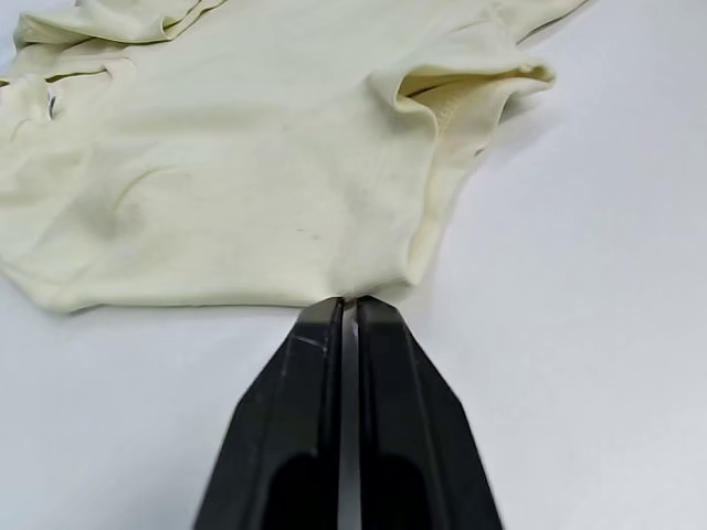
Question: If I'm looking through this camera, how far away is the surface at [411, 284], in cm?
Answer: 10.1

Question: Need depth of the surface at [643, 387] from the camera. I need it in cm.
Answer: 8.2

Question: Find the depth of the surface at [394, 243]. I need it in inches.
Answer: 4.2

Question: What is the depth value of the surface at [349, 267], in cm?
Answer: 10.6

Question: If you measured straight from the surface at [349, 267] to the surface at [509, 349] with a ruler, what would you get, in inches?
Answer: 2.0

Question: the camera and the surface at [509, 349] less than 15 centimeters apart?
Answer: Yes.

